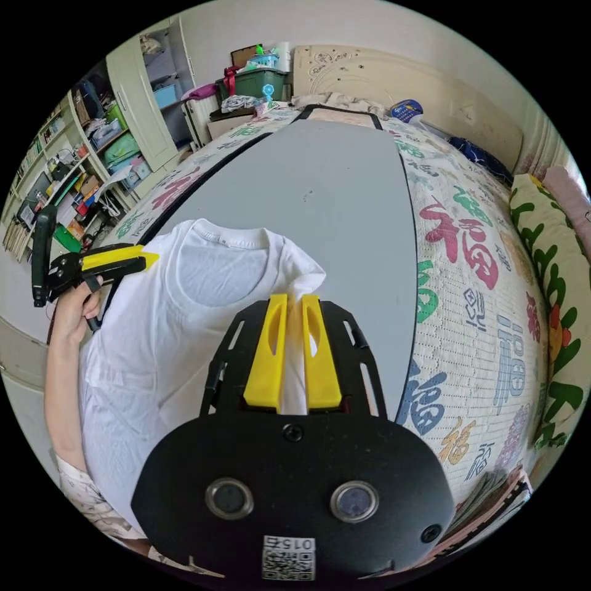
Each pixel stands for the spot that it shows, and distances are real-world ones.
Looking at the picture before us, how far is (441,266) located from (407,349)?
26.7 cm

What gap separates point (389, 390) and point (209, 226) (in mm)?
588

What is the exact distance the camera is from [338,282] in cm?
35.9

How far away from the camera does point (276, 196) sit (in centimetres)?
49.2

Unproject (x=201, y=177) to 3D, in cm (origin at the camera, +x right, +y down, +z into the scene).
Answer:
(-42.2, -56.0, 62.4)

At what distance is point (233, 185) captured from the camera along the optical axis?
54.9 centimetres

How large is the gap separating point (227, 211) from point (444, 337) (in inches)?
26.59

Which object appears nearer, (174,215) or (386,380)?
(386,380)

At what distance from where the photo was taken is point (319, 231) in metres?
0.42

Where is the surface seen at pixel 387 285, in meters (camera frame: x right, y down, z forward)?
(0.209, -0.031, 0.351)

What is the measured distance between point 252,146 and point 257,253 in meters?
0.86

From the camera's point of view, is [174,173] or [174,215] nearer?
[174,215]

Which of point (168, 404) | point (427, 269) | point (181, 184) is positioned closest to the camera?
point (168, 404)

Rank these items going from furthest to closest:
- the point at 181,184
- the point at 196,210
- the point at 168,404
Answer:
the point at 181,184 > the point at 196,210 > the point at 168,404

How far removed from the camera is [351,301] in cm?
34.2

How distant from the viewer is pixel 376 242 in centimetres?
39.6

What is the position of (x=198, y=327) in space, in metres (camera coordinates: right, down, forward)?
(-0.197, 0.059, 0.333)

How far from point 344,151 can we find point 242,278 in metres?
0.80

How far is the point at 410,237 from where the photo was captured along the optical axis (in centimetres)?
40.0

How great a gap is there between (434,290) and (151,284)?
0.73 metres

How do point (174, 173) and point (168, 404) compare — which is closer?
point (168, 404)

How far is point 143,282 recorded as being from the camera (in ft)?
1.27

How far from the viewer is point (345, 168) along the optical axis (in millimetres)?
551
